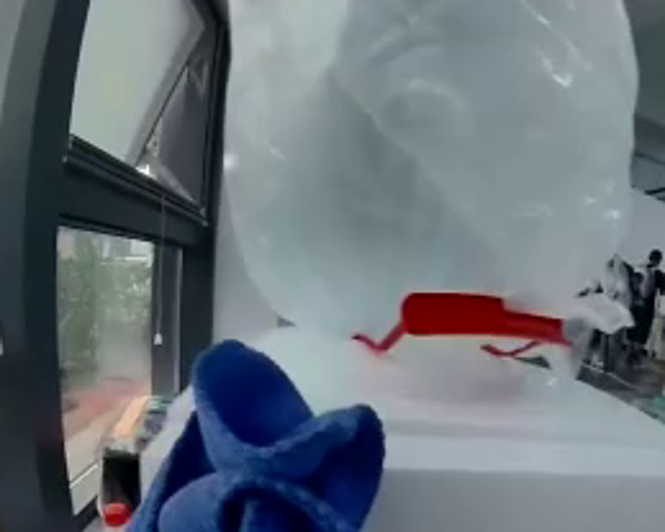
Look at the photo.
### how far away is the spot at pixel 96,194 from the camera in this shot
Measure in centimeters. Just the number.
69.1

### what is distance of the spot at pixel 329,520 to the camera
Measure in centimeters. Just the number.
7.6

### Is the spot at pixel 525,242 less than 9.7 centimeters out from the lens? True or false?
False.

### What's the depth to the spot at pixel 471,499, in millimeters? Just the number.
122

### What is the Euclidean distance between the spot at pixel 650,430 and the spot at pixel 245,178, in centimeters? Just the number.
26.3

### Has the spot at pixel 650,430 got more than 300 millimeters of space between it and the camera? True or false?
False.

